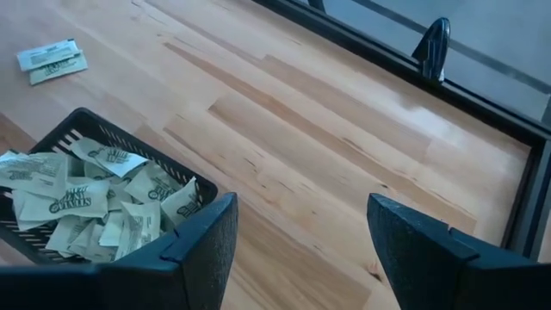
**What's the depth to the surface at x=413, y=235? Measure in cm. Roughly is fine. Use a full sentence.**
Seen from the camera, the surface at x=413, y=235 lies at a depth of 8 centimetres.

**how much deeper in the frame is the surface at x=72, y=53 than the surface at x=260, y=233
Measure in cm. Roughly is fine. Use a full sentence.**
Along the optical axis, the surface at x=72, y=53 lies beyond the surface at x=260, y=233 by 8 centimetres.

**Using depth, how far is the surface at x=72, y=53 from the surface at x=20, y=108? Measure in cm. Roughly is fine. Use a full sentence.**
The segment joining the surface at x=72, y=53 and the surface at x=20, y=108 has a length of 9 centimetres.

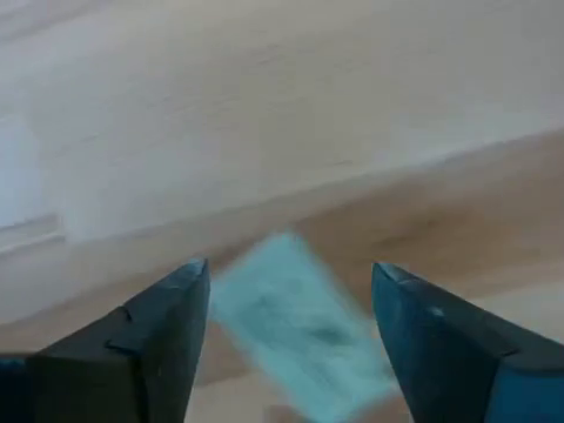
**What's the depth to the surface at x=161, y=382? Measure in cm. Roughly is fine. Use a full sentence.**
Seen from the camera, the surface at x=161, y=382 lies at a depth of 7 centimetres.

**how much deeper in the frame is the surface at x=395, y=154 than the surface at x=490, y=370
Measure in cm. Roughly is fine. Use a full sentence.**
Along the optical axis, the surface at x=395, y=154 lies beyond the surface at x=490, y=370 by 5 centimetres.

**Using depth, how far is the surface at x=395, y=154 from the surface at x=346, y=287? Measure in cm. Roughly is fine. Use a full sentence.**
The segment joining the surface at x=395, y=154 and the surface at x=346, y=287 has a length of 4 centimetres.

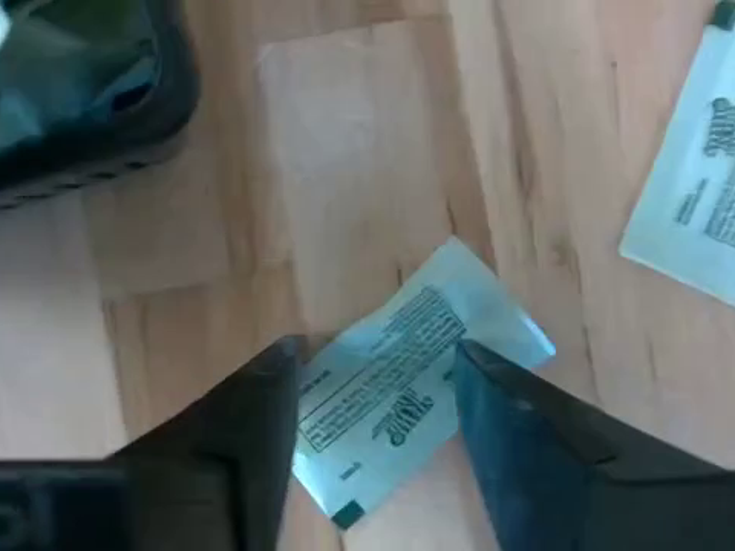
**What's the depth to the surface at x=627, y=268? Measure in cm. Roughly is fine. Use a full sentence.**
Seen from the camera, the surface at x=627, y=268 lies at a depth of 11 centimetres.

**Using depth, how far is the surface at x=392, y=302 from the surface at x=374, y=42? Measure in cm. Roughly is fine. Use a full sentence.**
The segment joining the surface at x=392, y=302 and the surface at x=374, y=42 has a length of 6 centimetres.

